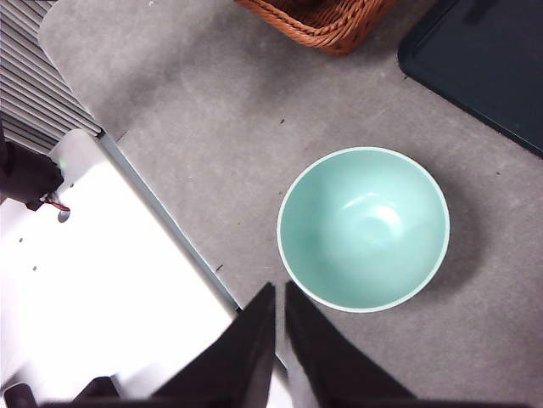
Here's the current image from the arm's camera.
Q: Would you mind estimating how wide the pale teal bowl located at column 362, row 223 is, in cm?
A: In reality, the pale teal bowl located at column 362, row 223 is 12.2 centimetres wide.
